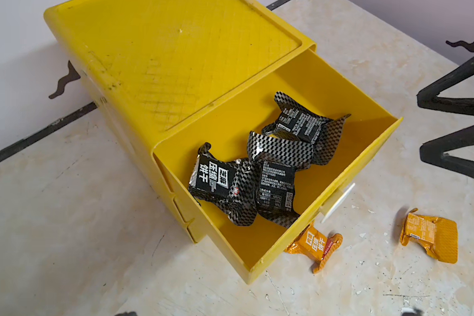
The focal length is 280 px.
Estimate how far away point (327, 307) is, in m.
0.368
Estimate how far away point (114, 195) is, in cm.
42.5
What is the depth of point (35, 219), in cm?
39.9
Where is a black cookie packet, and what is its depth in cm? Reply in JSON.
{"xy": [298, 124], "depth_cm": 29.3}
